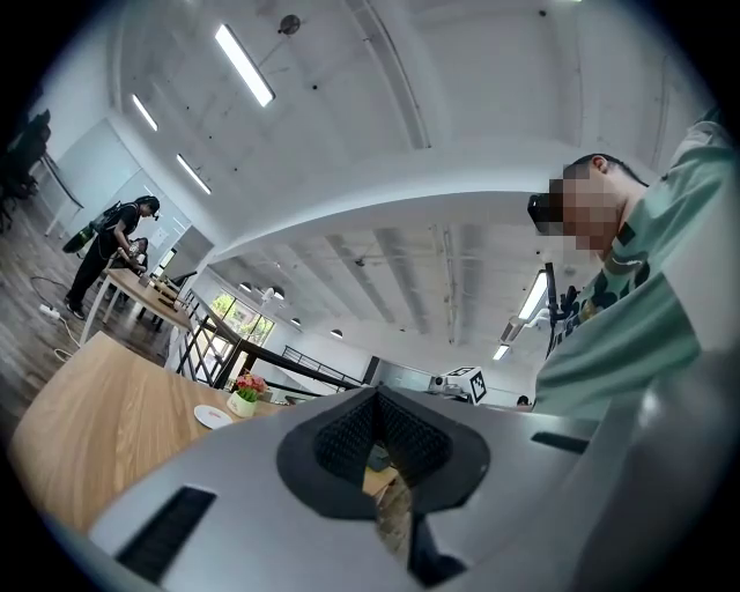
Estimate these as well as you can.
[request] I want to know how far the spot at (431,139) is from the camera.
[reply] 142.5 cm
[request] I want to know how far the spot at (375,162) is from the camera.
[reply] 205.2 cm
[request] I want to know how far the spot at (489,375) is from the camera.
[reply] 484.0 cm
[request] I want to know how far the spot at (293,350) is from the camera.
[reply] 840.7 cm
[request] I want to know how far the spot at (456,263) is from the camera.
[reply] 281.6 cm
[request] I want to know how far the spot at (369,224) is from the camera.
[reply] 128.8 cm
